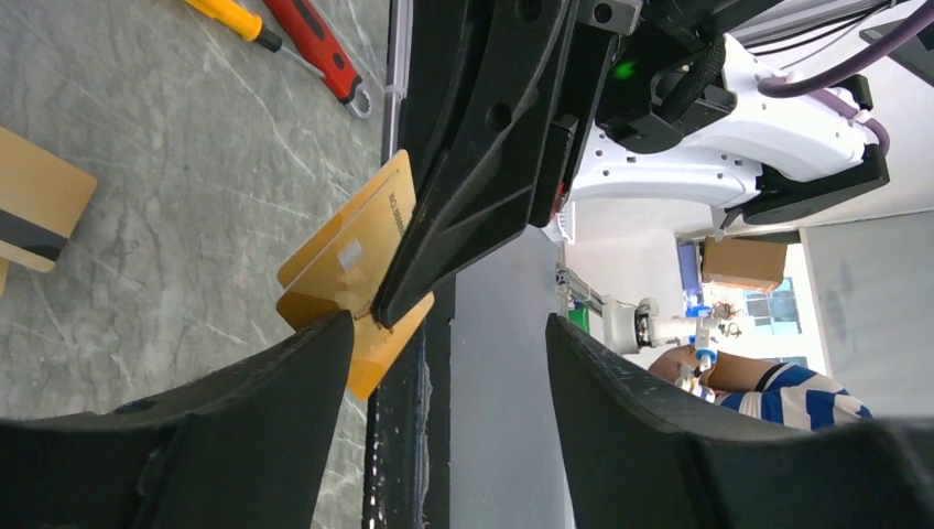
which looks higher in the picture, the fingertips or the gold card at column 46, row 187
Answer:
the gold card at column 46, row 187
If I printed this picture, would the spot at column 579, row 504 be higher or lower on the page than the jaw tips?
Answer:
lower
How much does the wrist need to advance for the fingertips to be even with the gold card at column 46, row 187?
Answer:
approx. 77 mm
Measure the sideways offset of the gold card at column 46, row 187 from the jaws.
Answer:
181 mm to the left
